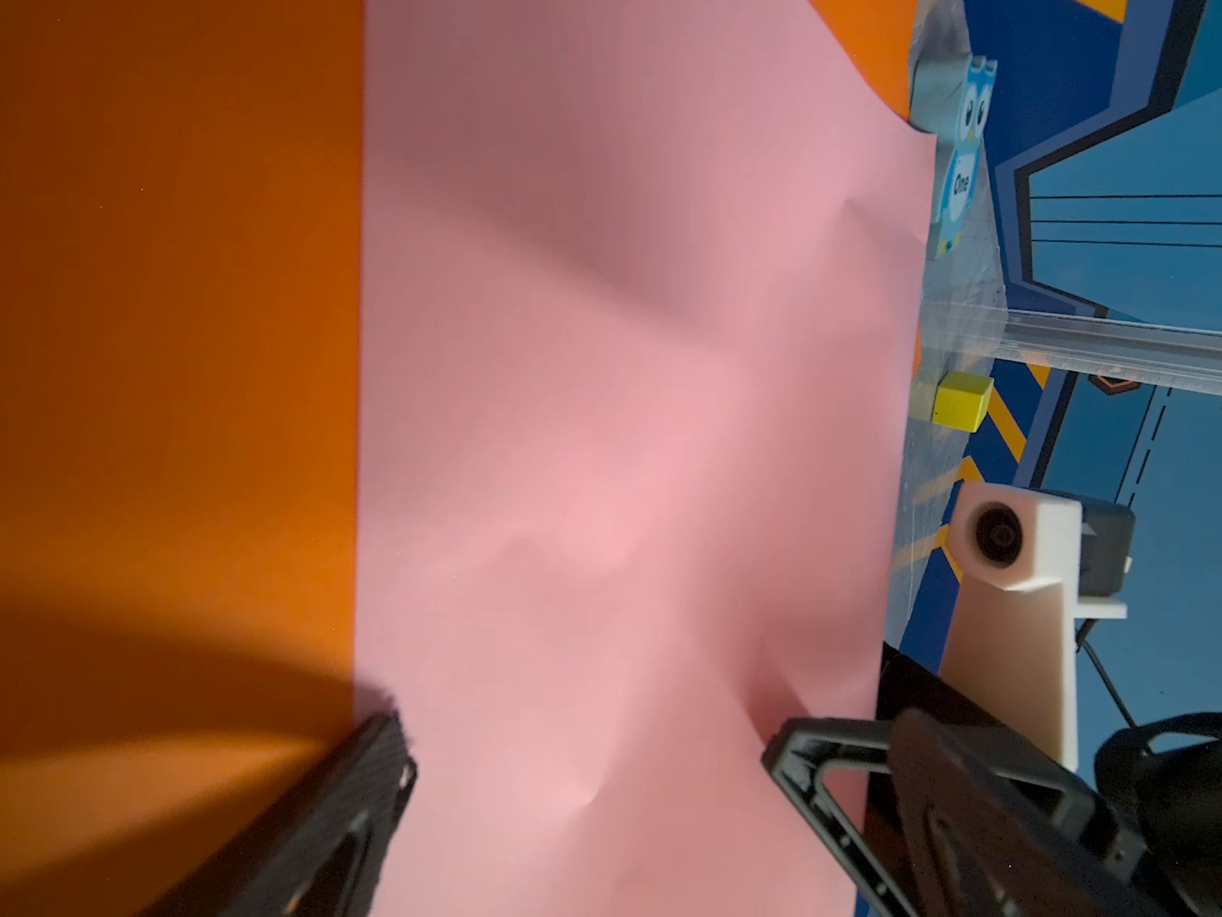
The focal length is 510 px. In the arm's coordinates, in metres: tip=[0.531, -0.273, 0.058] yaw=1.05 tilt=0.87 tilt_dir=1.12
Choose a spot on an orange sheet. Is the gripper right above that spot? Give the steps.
Orange sheet: at (140, 316)
Going straight down, the gripper lands at: (552, 662)
Gap right in the picture ≈ -0.044 m
Gap up in the picture ≈ 0.075 m
Picture right, in the arm's axes = (cos(yaw), sin(yaw)) = (cos(1.05), sin(1.05)) = (0.498, 0.867)
Picture up, in the arm's axes = (-sin(yaw), cos(yaw)) = (-0.867, 0.498)
Move = gap right · picture right + gap up · picture up = -0.044 · (0.498, 0.867) + 0.075 · (-0.867, 0.498) = (-0.087, -0.001) m
Goal = tip + move = (0.531, -0.273) + (-0.087, -0.001) = (0.444, -0.274) m
Distance to move = √((-0.087)² + (-0.001)²) = 0.087 m
Lined up (within 0.02 m)? 0.087 ≥ 0.02, so no
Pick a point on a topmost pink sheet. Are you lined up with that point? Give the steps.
Topmost pink sheet: at (631, 397)
Going straight down, the gripper lands at: (552, 662)
Gap right in the picture ≈ 0.025 m
Gap up in the picture ≈ 0.050 m
Picture right, in the arm's axes = (cos(yaw), sin(yaw)) = (cos(1.05), sin(1.05)) = (0.498, 0.867)
Picture up, in the arm's axes = (-sin(yaw), cos(yaw)) = (-0.867, 0.498)
Move = gap right · picture right + gap up · picture up = 0.025 · (0.498, 0.867) + 0.050 · (-0.867, 0.498) = (-0.031, 0.047) m
Goal = tip + move = (0.531, -0.273) + (-0.031, 0.047) = (0.500, -0.226) m
Distance to move = √((-0.031)² + 0.047²) = 0.056 m
Lined up (within 0.02 m)? 0.056 ≥ 0.02, so no
